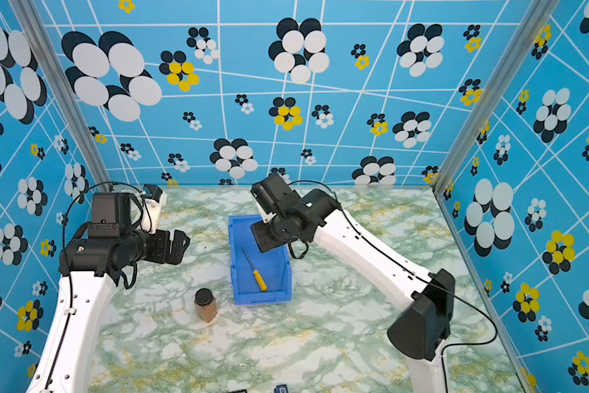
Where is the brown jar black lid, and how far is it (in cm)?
(205, 303), 85.0 cm
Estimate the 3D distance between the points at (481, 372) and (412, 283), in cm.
53.3
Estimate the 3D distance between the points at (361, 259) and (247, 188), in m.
0.73
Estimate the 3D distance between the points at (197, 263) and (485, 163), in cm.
89.8
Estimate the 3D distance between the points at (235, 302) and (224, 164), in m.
0.50
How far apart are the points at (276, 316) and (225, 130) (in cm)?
58.5
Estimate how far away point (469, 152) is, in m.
1.09
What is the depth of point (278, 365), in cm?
84.9
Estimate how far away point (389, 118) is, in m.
1.05
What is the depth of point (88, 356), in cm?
44.5
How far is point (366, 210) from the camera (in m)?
1.16
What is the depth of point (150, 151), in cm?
115.1
